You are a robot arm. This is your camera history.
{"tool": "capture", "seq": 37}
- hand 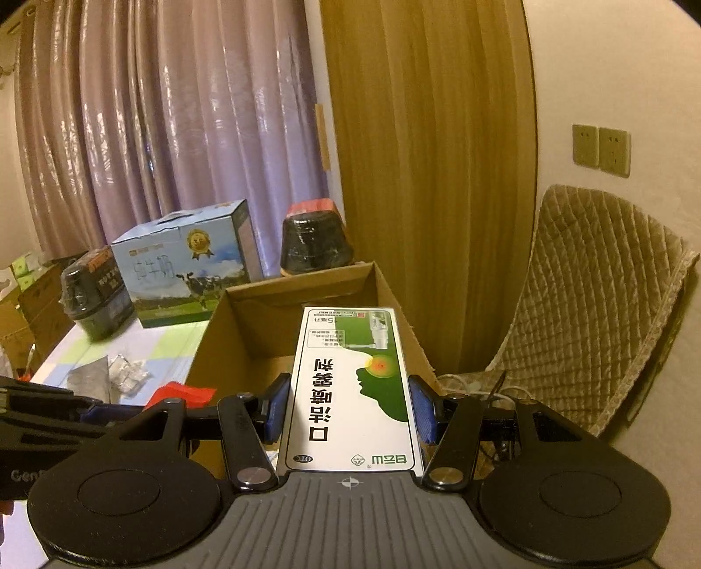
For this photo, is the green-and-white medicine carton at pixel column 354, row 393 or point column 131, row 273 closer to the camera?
the green-and-white medicine carton at pixel column 354, row 393
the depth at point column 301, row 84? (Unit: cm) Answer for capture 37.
117.1 centimetres
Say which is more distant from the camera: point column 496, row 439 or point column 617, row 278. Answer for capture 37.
point column 617, row 278
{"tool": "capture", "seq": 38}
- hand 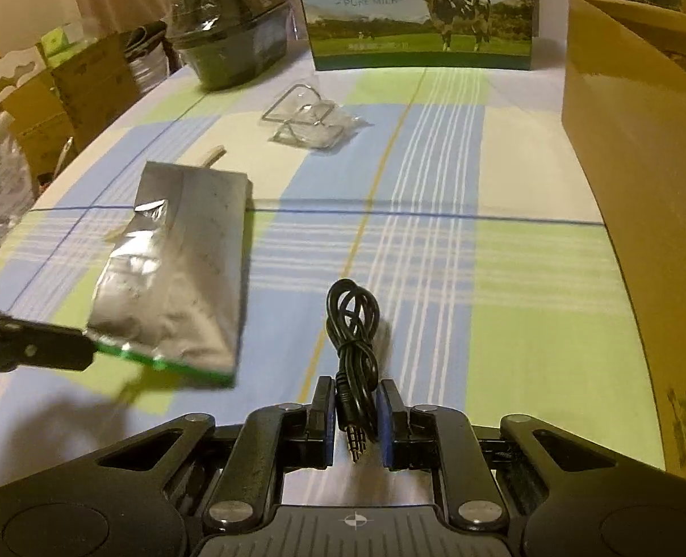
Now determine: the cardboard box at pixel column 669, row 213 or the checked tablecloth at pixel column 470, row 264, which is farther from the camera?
the checked tablecloth
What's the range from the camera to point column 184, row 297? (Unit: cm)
20.0 centimetres
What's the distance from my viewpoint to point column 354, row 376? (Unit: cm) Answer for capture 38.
13.3 centimetres
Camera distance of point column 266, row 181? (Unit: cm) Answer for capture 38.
31.3 centimetres
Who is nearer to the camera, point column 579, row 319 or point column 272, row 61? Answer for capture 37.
point column 579, row 319
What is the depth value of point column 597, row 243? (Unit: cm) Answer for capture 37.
49.5 centimetres
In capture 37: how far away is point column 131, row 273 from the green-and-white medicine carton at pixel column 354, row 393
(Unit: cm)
60.7 centimetres
